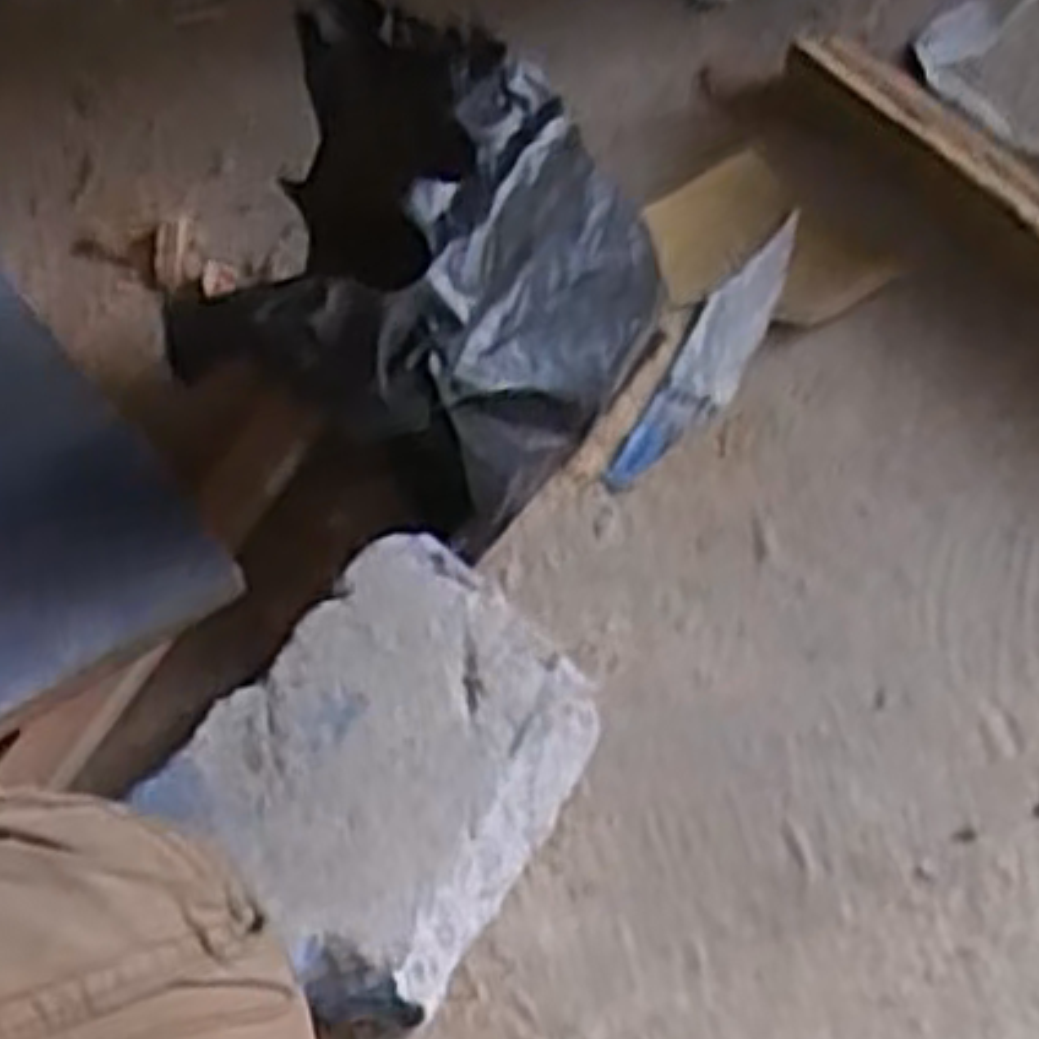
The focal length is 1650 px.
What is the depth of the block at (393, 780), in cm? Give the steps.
Edges: (585, 676), (297, 976)
Real size ≈ 16.4 cm
Size in pixels = √((585 − 297)² + (976 − 676)²) = 416 px
Depth = focal length × real size ÷ size in pixels = 1650 × 16.4 ÷ 416 = 65.0 cm
